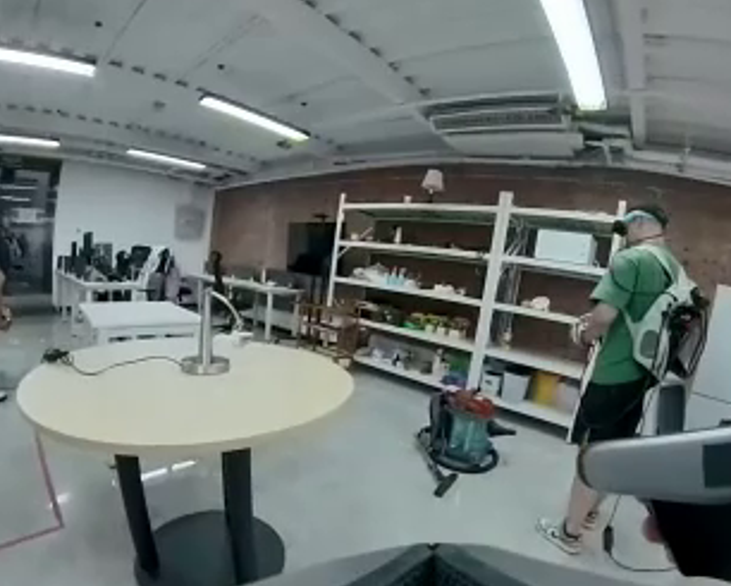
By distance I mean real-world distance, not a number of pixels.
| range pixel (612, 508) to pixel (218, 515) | 7 ft |
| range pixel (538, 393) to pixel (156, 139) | 21 ft |
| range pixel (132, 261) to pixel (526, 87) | 17 ft |
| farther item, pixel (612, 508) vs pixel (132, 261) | Pixel (132, 261) |
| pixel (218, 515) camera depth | 5 ft |
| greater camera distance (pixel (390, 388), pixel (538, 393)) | Pixel (390, 388) |
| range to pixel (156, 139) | 18 ft |
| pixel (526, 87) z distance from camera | 9 ft |
